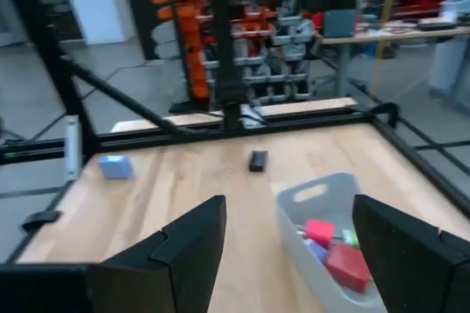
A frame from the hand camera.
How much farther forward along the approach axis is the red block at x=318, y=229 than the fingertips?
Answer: 0.252 meters forward.
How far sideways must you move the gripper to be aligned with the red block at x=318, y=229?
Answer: Roughly 0.073 meters right for the red block at x=318, y=229.
